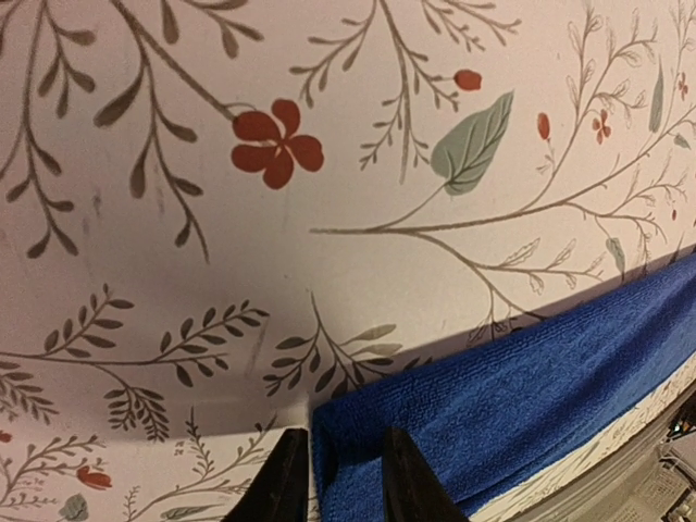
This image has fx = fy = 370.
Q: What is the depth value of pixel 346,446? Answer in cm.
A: 11 cm from the camera.
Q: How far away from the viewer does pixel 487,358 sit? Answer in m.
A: I'd estimate 0.11 m.
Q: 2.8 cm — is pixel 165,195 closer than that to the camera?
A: No
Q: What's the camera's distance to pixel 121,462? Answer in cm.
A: 9 cm, roughly.
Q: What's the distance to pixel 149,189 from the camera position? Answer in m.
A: Around 0.07 m.
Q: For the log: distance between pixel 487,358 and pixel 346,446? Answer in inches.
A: roughly 2 in
